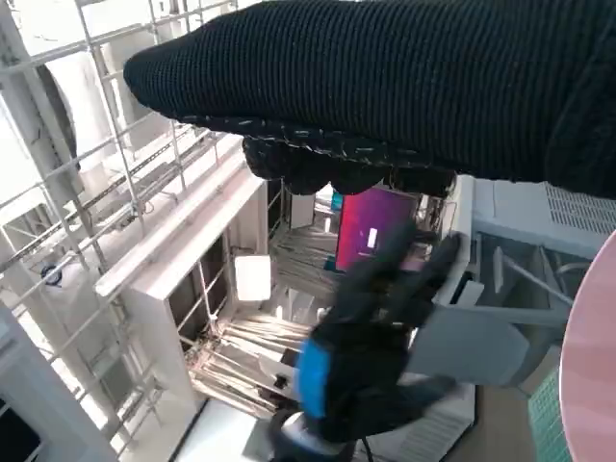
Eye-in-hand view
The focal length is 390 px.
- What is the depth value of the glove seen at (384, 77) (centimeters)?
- 12.8 centimetres
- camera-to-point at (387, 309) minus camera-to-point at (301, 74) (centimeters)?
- 10.8 centimetres
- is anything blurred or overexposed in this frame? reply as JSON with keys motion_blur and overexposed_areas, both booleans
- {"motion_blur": true, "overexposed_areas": true}
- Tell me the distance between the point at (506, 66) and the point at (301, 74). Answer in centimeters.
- 6.6 centimetres
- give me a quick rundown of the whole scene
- The view is tilted and looks over a cluttered indoor space with white wire mesh and pale frames on the left and bundles of thin, pale strips or cables in the middle. Dark gloved hands or fingers cover much of the foreground, one of them blurred with a blue patch. A bright purple-pink panel stands out in the background, and there are grey and white casings on the right.
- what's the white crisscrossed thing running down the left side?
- It's a white wire mesh or grid.
